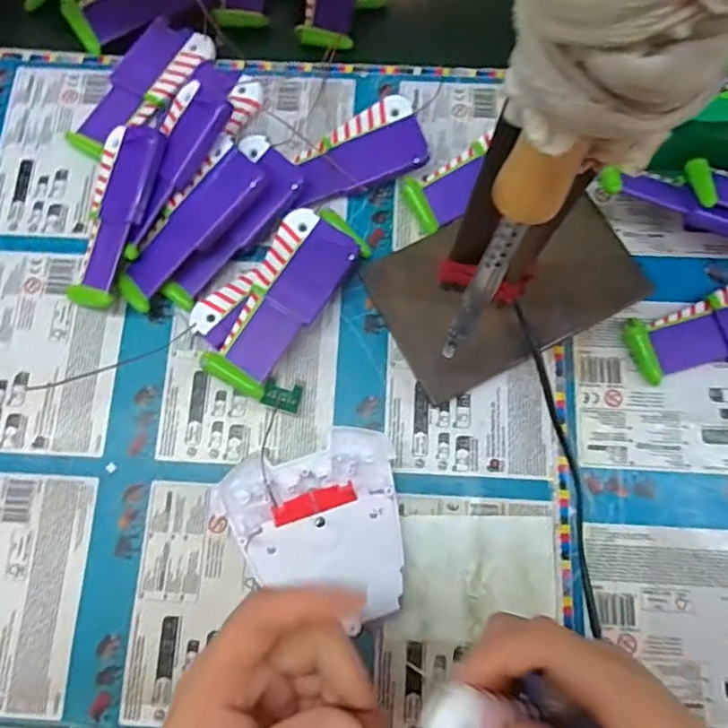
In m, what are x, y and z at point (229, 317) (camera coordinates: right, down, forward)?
(-0.085, -0.029, 0.358)

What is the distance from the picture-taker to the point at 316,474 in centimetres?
33.2

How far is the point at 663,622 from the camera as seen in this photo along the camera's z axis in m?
0.324

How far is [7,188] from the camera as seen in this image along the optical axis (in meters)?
0.395

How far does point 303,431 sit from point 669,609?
0.778 feet

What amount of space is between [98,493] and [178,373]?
3.46 inches

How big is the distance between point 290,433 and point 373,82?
25.9cm

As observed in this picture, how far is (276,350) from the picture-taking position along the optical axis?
1.137ft

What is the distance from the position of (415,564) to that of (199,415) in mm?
162

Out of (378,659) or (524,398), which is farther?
(524,398)

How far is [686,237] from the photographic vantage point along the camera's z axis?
37.6cm

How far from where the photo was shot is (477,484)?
1.130 ft

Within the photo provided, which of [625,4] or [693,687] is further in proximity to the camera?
[693,687]

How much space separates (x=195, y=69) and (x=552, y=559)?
1.327 feet

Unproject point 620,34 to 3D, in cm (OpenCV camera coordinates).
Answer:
(5.4, -6.9, 11.9)

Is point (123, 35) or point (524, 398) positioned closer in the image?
point (524, 398)

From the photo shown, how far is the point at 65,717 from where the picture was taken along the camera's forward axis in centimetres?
31.8

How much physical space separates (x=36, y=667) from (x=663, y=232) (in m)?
0.472

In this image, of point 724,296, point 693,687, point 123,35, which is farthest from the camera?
point 123,35

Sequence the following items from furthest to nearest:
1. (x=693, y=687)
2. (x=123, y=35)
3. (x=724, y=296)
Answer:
1. (x=123, y=35)
2. (x=724, y=296)
3. (x=693, y=687)

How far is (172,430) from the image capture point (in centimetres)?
35.6

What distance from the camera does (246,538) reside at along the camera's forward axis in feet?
1.048

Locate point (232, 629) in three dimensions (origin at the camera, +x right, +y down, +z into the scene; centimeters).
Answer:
(-5.0, 10.2, 21.6)
